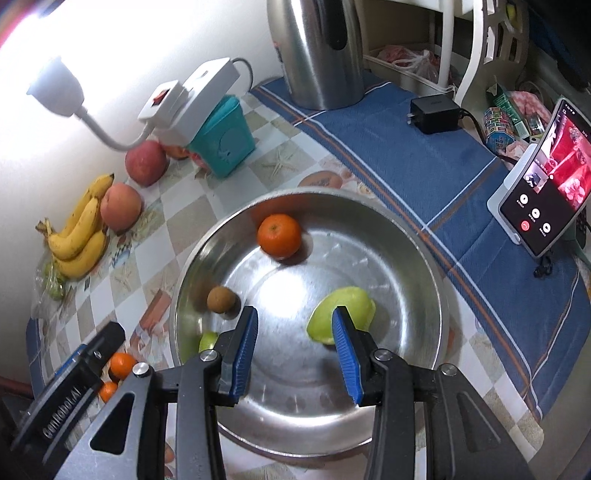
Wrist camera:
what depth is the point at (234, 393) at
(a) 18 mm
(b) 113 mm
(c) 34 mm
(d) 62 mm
(d) 62 mm
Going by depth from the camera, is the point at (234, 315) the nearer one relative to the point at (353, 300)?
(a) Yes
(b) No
(b) No
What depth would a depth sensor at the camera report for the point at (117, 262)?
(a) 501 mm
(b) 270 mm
(b) 270 mm
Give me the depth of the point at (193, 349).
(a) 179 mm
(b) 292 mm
(a) 179 mm
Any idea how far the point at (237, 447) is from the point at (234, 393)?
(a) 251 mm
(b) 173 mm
(b) 173 mm
